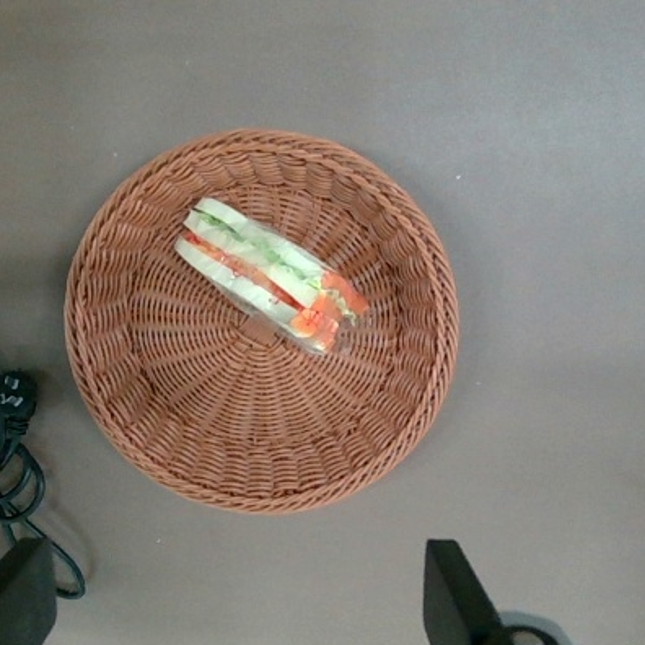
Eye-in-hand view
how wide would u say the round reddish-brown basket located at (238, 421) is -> I'd put it at 0.291 m.
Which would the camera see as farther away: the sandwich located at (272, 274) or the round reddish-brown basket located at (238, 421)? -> The round reddish-brown basket.
